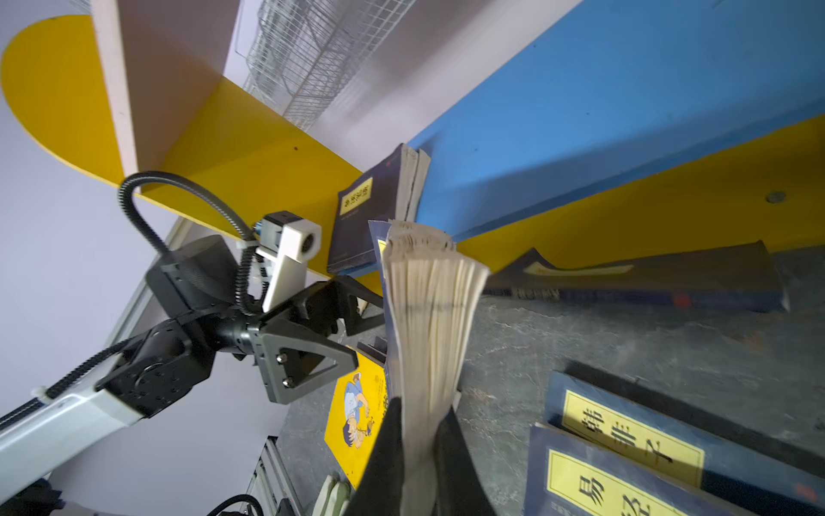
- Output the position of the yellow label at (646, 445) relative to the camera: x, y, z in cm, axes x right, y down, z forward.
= (17.3, 13.7, 21.6)
